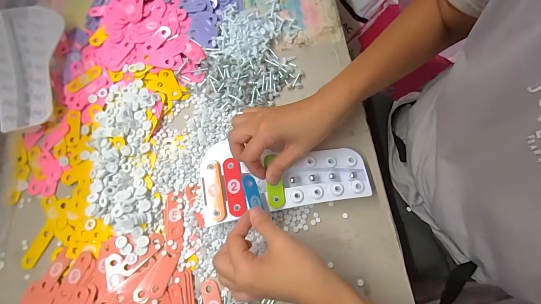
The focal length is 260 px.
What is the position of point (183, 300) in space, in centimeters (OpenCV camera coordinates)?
(-11.9, 20.4, 35.8)

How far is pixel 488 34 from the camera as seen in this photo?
262mm

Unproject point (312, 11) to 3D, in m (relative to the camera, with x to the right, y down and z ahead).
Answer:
(0.077, -0.259, 0.483)

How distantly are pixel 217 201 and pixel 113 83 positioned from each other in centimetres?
28.9

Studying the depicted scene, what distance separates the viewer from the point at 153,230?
38.0 cm

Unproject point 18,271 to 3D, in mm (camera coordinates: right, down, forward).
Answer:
(-371, 176, 385)

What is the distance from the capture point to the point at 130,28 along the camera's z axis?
1.539 ft

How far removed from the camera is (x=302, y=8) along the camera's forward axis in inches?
19.17

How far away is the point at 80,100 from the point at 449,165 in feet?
1.870

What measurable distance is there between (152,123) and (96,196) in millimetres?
133

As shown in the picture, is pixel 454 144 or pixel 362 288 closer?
pixel 454 144

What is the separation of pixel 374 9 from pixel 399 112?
0.450 m

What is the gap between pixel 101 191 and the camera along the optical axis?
38.4 cm

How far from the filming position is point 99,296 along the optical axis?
354mm

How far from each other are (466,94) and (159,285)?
447 mm

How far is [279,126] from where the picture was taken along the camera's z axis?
0.999ft

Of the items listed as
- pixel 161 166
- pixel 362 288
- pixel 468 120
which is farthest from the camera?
pixel 161 166

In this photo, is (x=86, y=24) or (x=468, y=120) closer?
(x=468, y=120)

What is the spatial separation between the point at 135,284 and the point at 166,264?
0.048 metres

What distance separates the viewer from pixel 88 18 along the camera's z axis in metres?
0.497

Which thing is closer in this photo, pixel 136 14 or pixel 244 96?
pixel 244 96

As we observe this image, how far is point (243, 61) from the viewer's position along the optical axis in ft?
1.444

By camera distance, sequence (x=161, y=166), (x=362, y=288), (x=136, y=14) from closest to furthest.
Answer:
(x=362, y=288)
(x=161, y=166)
(x=136, y=14)
